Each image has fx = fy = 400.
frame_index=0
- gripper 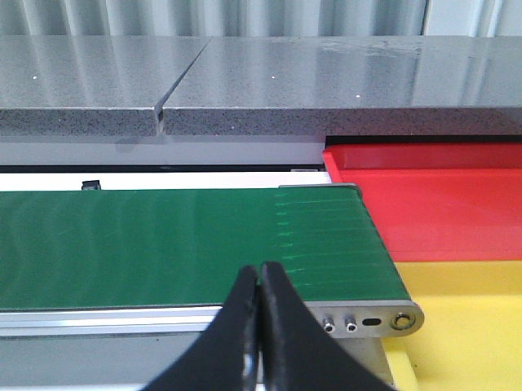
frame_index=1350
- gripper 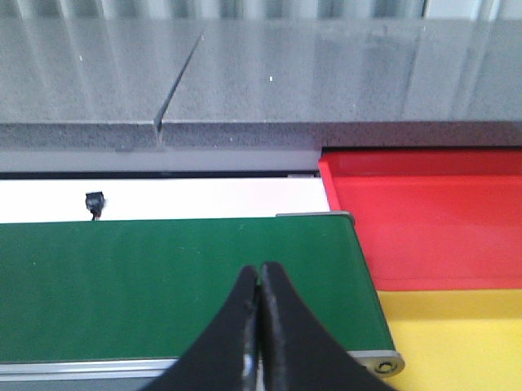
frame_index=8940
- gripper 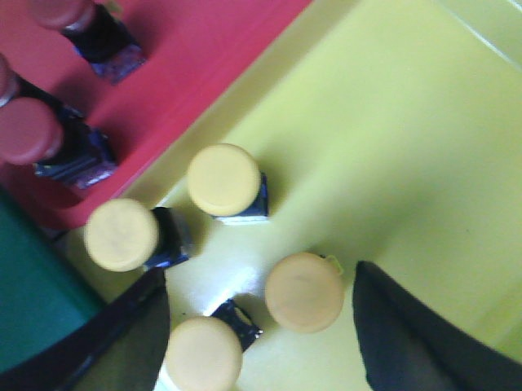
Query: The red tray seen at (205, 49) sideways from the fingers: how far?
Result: 44mm to the left
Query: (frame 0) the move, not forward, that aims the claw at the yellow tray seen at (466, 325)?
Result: 161mm to the right, 146mm down
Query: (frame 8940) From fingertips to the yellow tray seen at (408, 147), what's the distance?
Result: 193mm
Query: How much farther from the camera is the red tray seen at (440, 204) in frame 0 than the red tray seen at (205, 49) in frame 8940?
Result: 183mm
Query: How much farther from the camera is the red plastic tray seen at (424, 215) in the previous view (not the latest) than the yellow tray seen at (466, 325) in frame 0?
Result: 187mm
